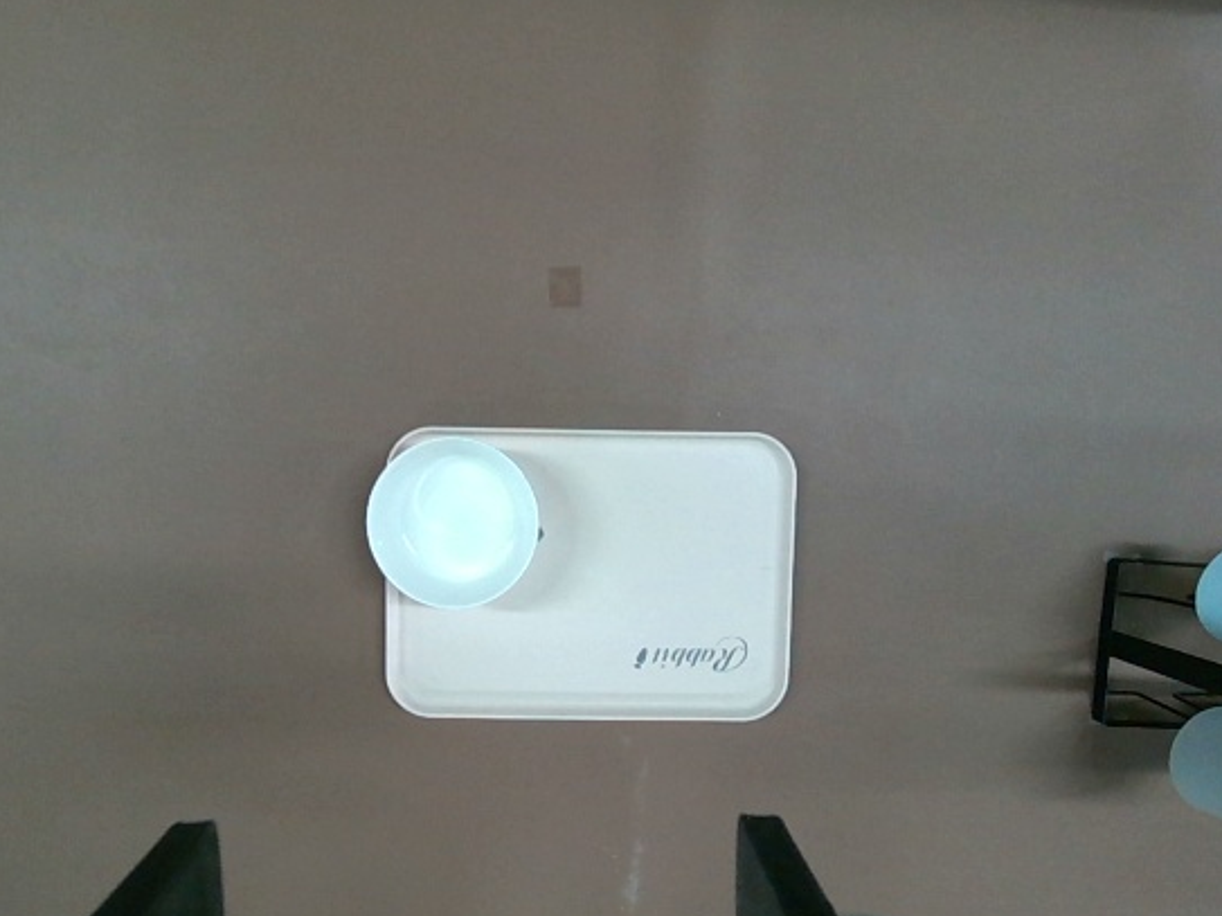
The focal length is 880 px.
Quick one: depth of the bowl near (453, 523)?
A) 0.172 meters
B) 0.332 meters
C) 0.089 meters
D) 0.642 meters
D)
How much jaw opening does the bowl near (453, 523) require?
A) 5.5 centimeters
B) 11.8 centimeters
B)
